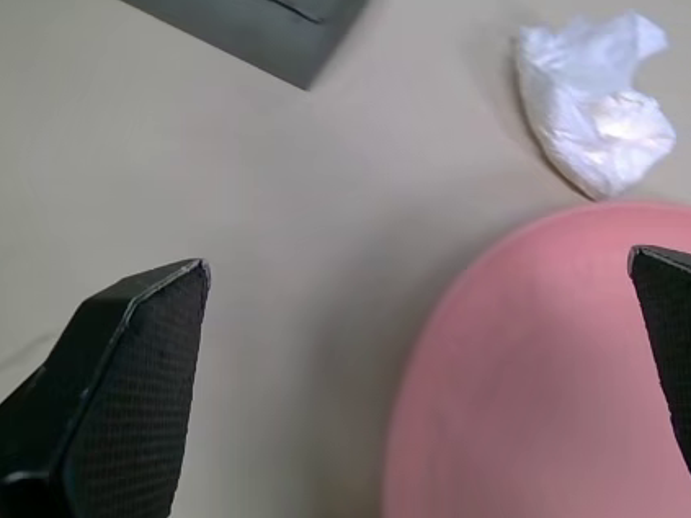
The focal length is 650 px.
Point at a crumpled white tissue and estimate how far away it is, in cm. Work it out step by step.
Pixel: (593, 100)
Edges: (526, 117), (656, 101)
Size in pixels = sqrt((656 - 526)**2 + (117 - 101)**2) = 131 px
True size ~ 4.7 cm
Distance = focal length * true size / size in pixels = 650 * 4.7 / 131 = 23.3 cm
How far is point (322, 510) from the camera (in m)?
0.160
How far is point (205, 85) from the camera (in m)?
0.224
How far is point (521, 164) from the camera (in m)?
0.237
